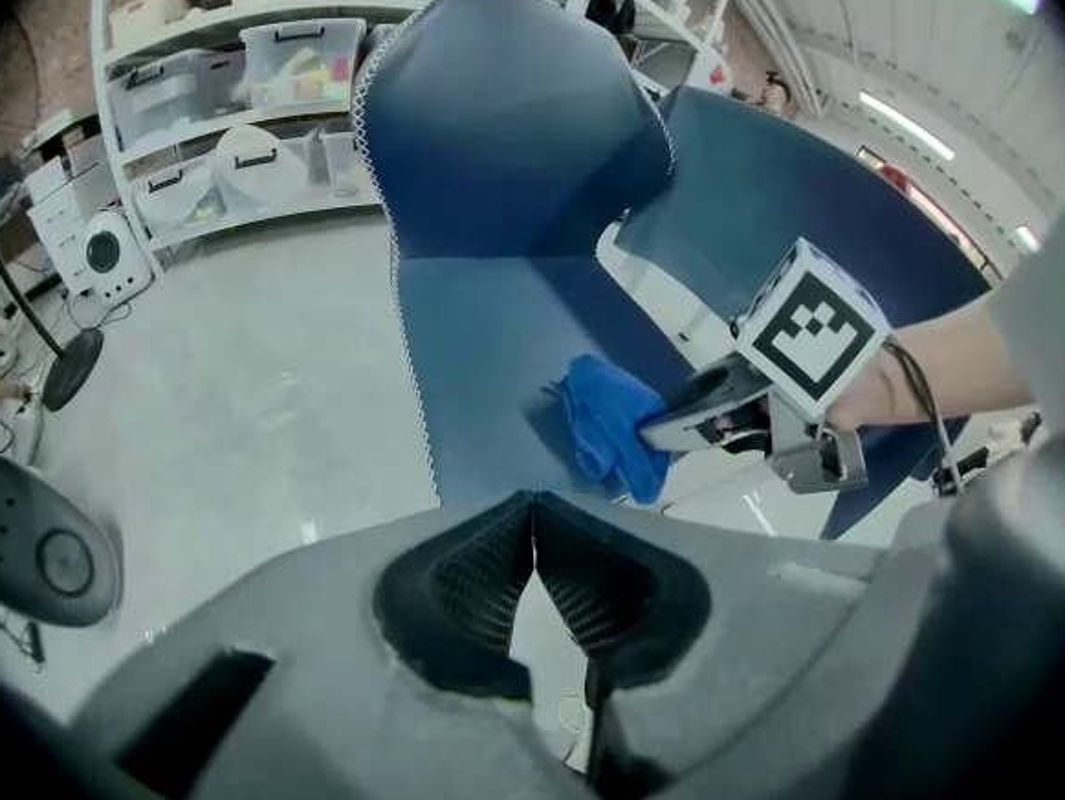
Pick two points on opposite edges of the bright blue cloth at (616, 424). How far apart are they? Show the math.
True size: about 10.0 cm
Edge pixels: (589, 475), (640, 380)
Size in the image = sqrt((640 - 589)^2 + (475 - 380)^2) = 108 px
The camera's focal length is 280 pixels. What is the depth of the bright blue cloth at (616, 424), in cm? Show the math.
Depth = focal length * true size / size in the image = 280 * 10.0 / 108 = 25.9 cm
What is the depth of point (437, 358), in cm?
29.1
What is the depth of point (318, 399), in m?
0.636
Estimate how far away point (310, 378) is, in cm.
66.2
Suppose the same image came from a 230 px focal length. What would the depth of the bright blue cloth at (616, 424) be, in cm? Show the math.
Depth = focal length * true size / size in the image = 230 * 10.0 / 108 = 21.3 cm
